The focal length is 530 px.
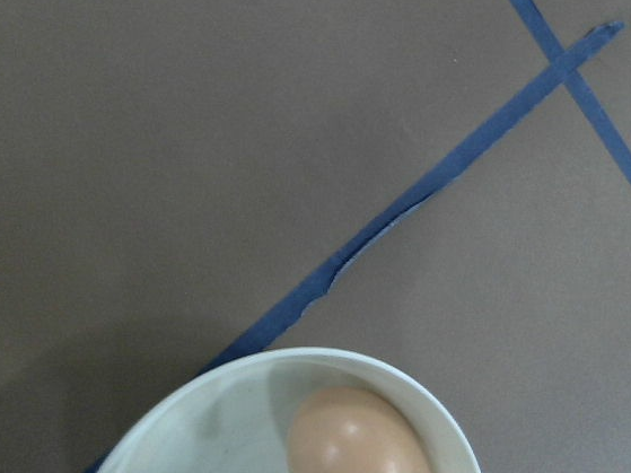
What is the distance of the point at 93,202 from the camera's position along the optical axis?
0.18 meters

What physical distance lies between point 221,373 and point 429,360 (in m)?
0.09

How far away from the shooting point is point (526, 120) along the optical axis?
223 millimetres

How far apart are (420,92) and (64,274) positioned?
0.15 m

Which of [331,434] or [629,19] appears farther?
[629,19]

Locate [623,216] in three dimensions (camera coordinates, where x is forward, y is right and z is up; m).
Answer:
(0.236, 0.141, 0.009)

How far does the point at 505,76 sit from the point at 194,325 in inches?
6.38

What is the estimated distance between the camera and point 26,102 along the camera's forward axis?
17.3cm

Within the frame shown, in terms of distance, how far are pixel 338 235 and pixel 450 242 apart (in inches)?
1.89

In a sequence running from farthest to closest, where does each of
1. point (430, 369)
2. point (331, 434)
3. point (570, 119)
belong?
point (570, 119) > point (430, 369) > point (331, 434)

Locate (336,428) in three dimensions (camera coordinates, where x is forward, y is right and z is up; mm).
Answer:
(165, 7, -60)

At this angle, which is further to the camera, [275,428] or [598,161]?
[598,161]

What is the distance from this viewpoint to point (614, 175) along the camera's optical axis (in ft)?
0.77

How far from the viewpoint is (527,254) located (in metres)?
0.22

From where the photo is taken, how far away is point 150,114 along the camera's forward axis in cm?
18.3

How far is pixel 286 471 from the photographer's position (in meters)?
0.18

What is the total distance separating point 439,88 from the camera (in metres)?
0.21

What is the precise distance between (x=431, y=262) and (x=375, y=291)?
2.7cm

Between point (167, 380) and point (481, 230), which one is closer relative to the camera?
point (167, 380)

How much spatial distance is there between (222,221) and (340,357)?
0.211 ft

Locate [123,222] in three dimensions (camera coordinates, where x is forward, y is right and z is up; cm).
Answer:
(18.0, -6.5, 0.5)

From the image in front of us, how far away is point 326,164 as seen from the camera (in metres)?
0.20

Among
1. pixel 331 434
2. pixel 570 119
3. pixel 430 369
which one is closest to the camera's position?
pixel 331 434
